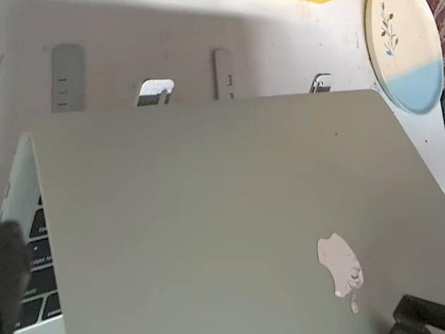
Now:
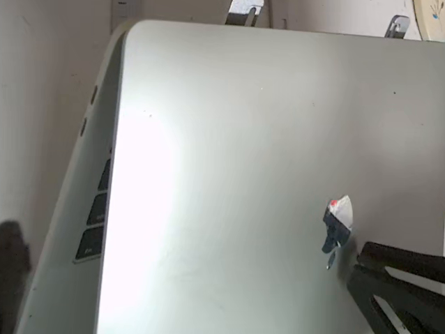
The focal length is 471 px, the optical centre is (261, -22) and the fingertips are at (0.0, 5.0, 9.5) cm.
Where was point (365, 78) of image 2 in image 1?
[293, 133]
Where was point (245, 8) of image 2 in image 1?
[155, 90]
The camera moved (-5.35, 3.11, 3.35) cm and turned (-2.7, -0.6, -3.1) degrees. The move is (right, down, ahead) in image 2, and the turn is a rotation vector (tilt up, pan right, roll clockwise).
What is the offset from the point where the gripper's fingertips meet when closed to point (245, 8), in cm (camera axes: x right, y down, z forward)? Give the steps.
Match in image 1: (155, 90)
Lens distortion: small
With the camera's turn undone = (155, 90) rotated by (2.7, 0.6, 3.1) degrees = (156, 61)
Shift in x = 156 - 245 = -89 px
Pixels from centre = 156 - 261 = -105 px
Depth = (focal length × move right - pixels from centre × move ahead) / shift = (471 × (-5.35) - (-105) × 3.35) / (-89) = (-2519.85 - (-351.75)) / (-89) = -2168.1 / (-89) = 24.4 cm
Right of the camera ≈ -0.8 cm
Down from the camera ≈ 1.4 cm
From the fingertips = (right, down, depth) - fingertips = (-0.8, 1.4, 24.4) - (0.0, 5.0, 9.5) = (-0.8, -3.6, 14.9) cm
If I closed now, would that point be between the fingertips? no
